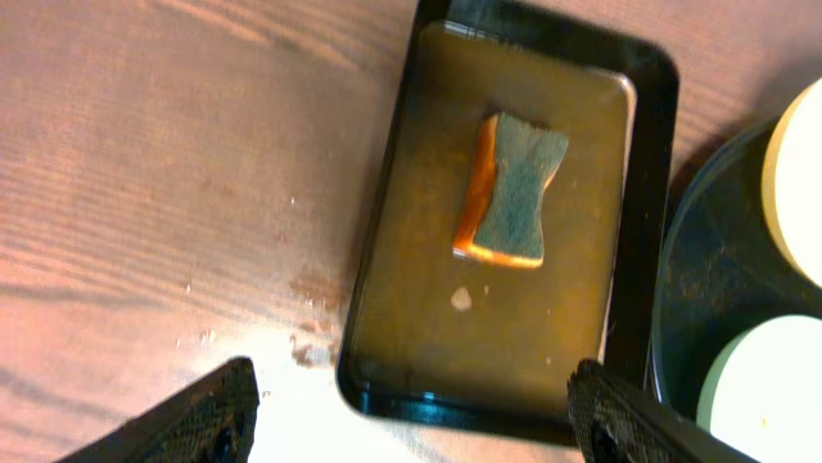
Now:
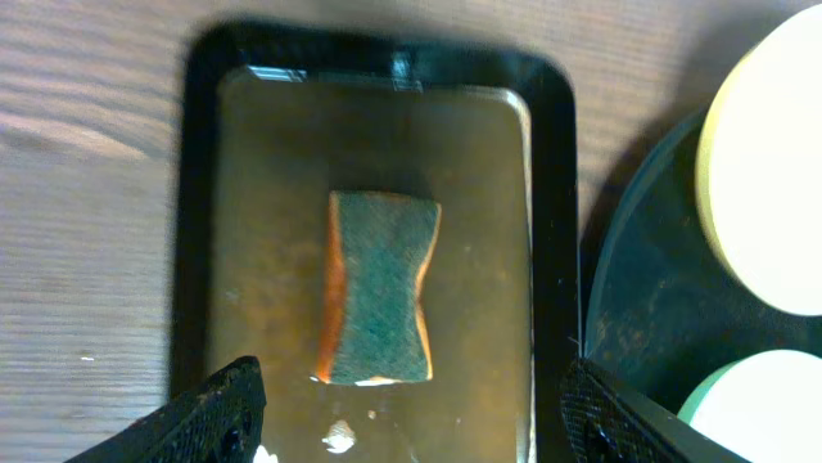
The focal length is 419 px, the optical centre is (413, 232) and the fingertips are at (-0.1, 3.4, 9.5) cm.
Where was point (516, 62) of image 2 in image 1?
[638, 49]
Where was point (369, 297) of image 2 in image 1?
[509, 191]
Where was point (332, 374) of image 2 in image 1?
[475, 238]
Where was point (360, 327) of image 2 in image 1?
[501, 209]
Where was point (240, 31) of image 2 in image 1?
out of view
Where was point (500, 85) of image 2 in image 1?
[618, 69]
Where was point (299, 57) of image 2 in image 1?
[481, 18]
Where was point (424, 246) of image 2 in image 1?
[554, 164]
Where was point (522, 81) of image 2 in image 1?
[636, 69]
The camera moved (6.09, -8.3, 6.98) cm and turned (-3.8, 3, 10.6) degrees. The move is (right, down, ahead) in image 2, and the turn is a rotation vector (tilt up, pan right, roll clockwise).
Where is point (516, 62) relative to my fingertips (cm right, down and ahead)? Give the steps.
Same point in image 1: (638, 49)
Lens distortion: small
Corrected for the turn = (638, 49) rotated by (3.8, -3, -10.6) degrees = (578, -17)
Shift in y = -17 - 62 = -79 px
Pixels from centre = -17 - 232 = -249 px
Depth = (focal length × move down - pixels from centre × move ahead) / shift = (419 × (-8.3) - (-249) × 6.98) / (-79) = (-3477.7 - (-1738.02)) / (-79) = -1739.68 / (-79) = 22.0 cm
Right of the camera = (x - centre x) × depth / focal length = (516 - 413) × 22.0 / 419 = 5.4 cm
Down from the camera = (y - centre y) × depth / focal length = (62 - 232) × 22.0 / 419 = -8.9 cm
From the fingertips = (right, down, depth) - fingertips = (5.4, -8.9, 22.0) - (-0.1, 3.4, 9.5) = (5.5, -12.3, 12.5) cm
Between the fingers? no
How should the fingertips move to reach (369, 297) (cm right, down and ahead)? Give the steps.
Same point in image 1: (509, 191)
Lens distortion: small
Corrected for the turn = (509, 191) rotated by (3.8, -3, -10.6) degrees = (475, 148)
Shift in y = 148 - 297 = -149 px
Pixels from centre = 148 - 232 = -84 px
Depth = (focal length × move down - pixels from centre × move ahead) / shift = (419 × (-8.3) - (-84) × 6.98) / (-149) = (-3477.7 - (-586.32)) / (-149) = -2891.38 / (-149) = 19.4 cm
Right of the camera = (x - centre x) × depth / focal length = (369 - 413) × 19.4 / 419 = -2.0 cm
Down from the camera = (y - centre y) × depth / focal length = (297 - 232) × 19.4 / 419 = 3.0 cm
From the fingertips = (right, down, depth) - fingertips = (-2.0, 3.0, 19.4) - (-0.1, 3.4, 9.5) = (-1.9, -0.4, 9.9) cm
Between the fingers? no
